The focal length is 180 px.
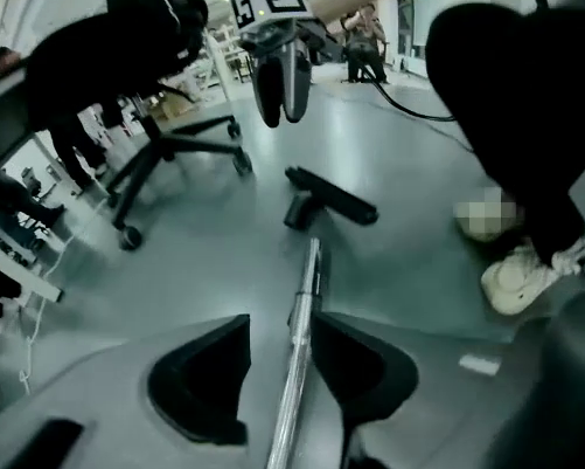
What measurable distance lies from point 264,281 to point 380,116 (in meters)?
0.817

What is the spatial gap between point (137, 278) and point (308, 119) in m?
0.845

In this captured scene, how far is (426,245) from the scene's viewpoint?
0.312 meters

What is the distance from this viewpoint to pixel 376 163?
1.538 ft

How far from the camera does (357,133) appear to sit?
0.576 metres

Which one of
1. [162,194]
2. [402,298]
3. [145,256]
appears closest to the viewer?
[402,298]

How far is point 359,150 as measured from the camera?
0.514 m

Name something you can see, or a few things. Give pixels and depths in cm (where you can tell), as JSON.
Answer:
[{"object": "grey floor", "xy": [189, 249], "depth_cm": 36.9}, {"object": "black nozzle", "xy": [335, 202]}, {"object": "vacuum wand", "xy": [296, 373]}, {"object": "office chair", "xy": [174, 136]}]

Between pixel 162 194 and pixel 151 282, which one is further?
pixel 162 194

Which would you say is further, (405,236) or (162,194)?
(162,194)

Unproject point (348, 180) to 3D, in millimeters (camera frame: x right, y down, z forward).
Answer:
(146, -138, 440)

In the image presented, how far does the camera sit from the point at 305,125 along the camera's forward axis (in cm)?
66.0

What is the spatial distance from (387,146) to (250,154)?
18.21 inches

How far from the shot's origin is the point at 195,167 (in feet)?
1.926

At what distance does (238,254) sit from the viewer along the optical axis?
34.8 centimetres

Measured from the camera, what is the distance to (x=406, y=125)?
59.0 centimetres

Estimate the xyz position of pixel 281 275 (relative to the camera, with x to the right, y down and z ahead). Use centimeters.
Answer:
(-1.8, 7.4, 31.4)

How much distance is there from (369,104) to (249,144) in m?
0.652
